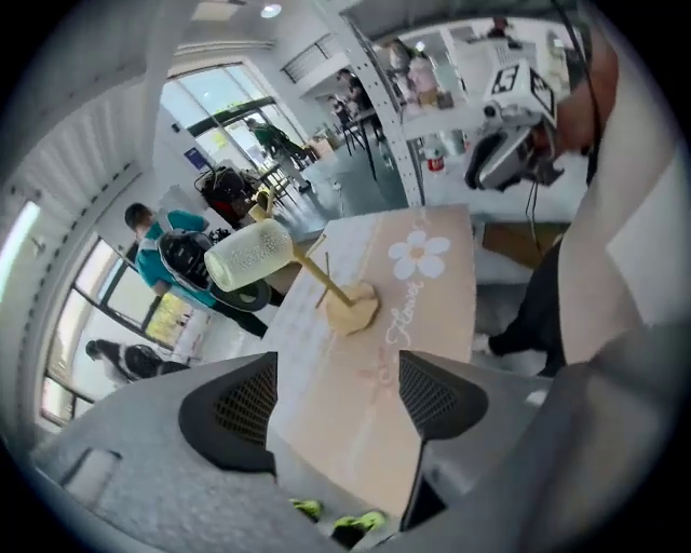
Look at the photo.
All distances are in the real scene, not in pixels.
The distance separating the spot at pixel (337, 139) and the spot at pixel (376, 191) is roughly 4359 mm.
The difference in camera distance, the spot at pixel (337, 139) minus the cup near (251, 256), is 4342 mm.
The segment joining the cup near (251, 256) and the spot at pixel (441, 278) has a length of 405 mm.
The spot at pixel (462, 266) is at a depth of 355 mm.
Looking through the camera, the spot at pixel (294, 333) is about 487 mm away.
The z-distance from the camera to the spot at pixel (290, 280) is 1837 mm.
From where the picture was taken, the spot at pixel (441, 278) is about 370 mm away.
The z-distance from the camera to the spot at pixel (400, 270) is 442 mm.
